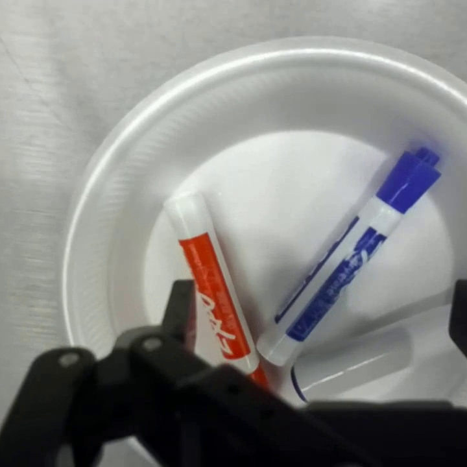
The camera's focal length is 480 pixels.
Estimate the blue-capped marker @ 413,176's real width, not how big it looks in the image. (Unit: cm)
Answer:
1.6
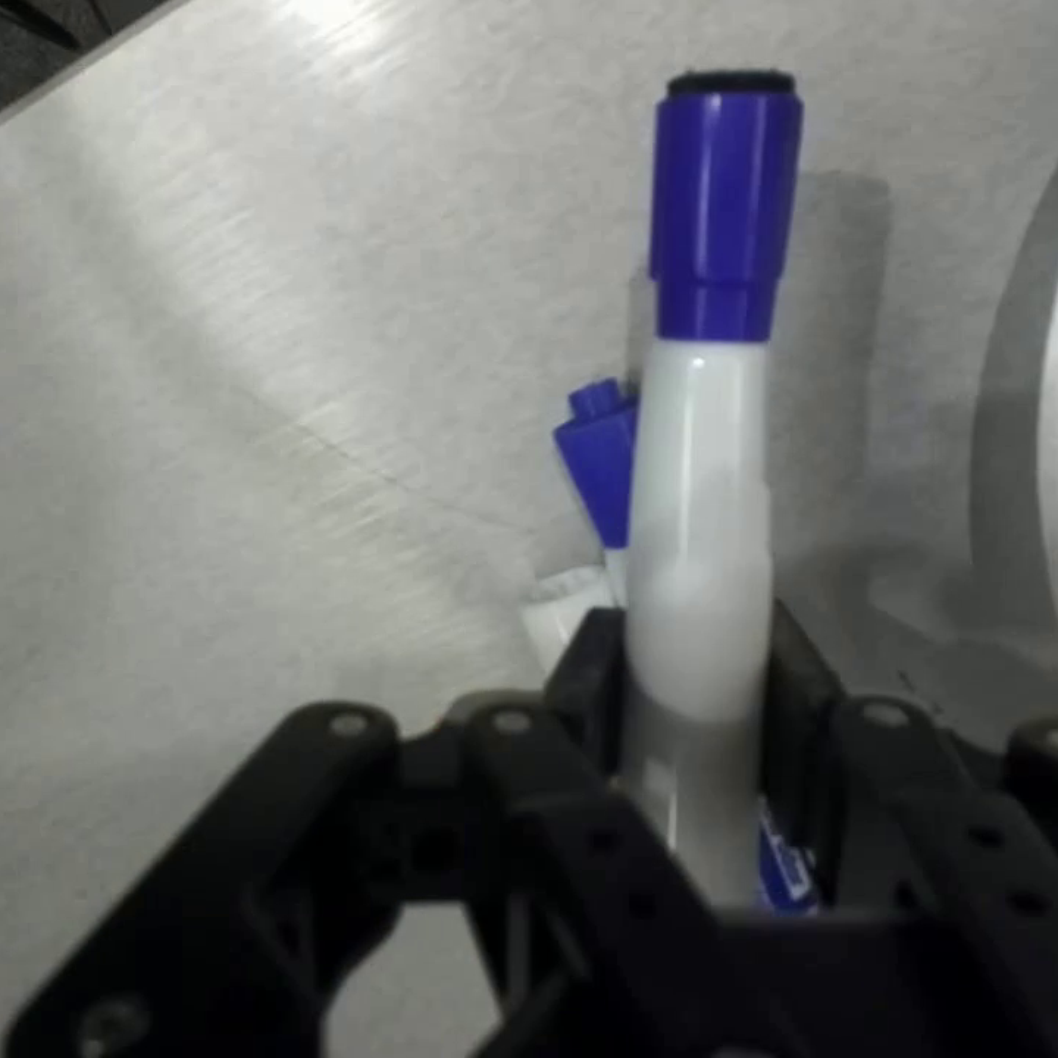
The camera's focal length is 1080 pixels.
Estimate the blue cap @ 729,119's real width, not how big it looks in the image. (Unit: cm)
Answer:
1.8
